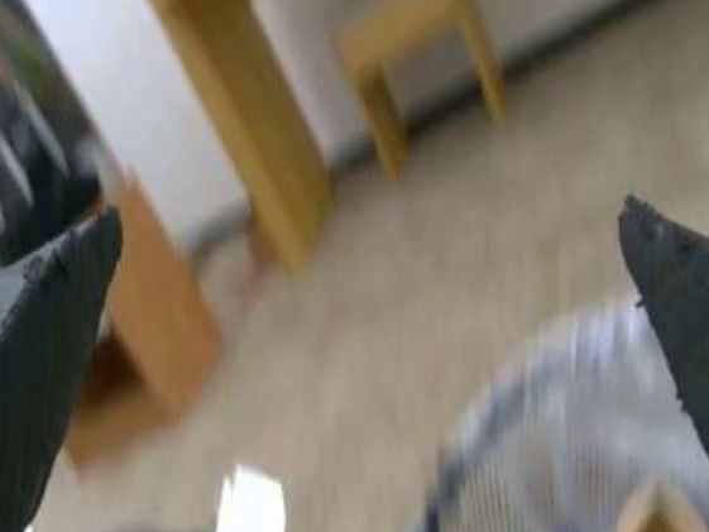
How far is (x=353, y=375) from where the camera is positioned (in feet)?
4.26

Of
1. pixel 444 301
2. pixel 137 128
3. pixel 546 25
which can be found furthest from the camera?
pixel 137 128

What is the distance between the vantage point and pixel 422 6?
158.9cm

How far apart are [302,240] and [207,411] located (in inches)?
17.67

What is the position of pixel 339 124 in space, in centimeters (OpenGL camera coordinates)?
(-5.2, 35.2, -203.2)

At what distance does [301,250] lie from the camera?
176.6 cm

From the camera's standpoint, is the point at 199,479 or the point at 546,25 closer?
the point at 199,479

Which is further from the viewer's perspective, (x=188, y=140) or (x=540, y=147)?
(x=188, y=140)

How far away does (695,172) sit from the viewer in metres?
1.10

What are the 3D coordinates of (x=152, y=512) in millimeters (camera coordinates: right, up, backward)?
(-464, -423, -1406)

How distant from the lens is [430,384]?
1130 mm

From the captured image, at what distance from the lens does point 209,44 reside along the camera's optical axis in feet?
5.27

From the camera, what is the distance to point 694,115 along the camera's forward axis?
122.3cm

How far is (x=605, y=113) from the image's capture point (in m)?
1.43

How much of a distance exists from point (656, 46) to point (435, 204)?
59.8 centimetres

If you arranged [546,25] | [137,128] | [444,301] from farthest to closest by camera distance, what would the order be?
[137,128]
[546,25]
[444,301]

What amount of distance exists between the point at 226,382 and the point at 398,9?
0.86m

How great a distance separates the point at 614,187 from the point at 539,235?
15.6 centimetres

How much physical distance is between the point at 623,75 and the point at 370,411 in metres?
0.89

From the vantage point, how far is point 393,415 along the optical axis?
113.6cm

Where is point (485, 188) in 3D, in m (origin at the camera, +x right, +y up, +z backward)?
(0.320, 0.143, -1.524)

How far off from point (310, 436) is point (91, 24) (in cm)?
147.9

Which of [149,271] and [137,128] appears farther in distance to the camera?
[137,128]
